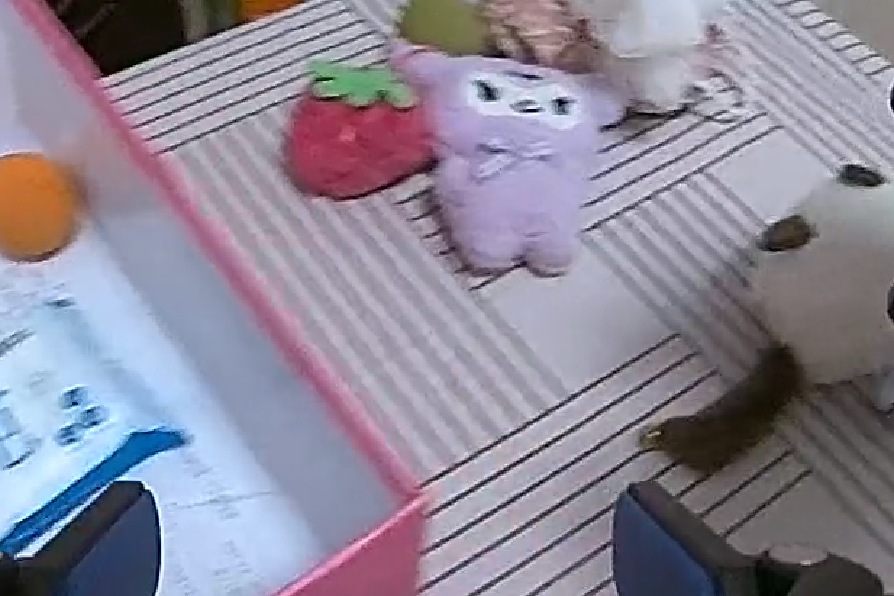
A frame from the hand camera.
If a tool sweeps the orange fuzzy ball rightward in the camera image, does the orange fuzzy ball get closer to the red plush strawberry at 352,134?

yes

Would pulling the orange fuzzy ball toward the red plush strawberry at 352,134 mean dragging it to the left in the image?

no

